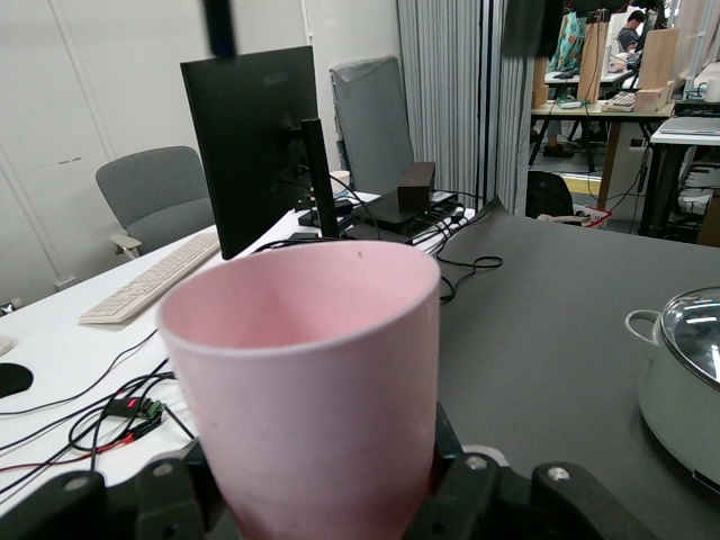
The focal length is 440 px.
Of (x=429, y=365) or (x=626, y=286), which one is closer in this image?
(x=429, y=365)

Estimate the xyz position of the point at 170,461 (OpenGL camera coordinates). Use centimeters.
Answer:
(-5.1, -5.0, -11.5)

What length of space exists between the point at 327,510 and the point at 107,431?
2.232 ft

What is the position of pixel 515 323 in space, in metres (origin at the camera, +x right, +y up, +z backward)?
(0.264, -0.085, -0.756)

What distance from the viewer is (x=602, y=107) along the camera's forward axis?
7.360ft

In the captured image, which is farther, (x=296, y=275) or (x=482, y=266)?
(x=482, y=266)

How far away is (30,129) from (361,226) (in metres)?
1.569

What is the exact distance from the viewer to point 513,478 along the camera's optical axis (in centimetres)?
11.5

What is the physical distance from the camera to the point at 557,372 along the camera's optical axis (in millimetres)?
642

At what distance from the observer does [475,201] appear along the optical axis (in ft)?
3.938

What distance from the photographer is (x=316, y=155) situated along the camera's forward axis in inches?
35.82

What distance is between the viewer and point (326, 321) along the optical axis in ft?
0.480

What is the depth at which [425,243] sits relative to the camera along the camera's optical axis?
1063 millimetres

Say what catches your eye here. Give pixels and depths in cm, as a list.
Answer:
- cup (315, 371): 7.8 cm

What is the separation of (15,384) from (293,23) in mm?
1939

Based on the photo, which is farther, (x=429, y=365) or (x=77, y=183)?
(x=77, y=183)

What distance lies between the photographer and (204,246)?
46.08 inches

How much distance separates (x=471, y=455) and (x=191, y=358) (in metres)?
0.077
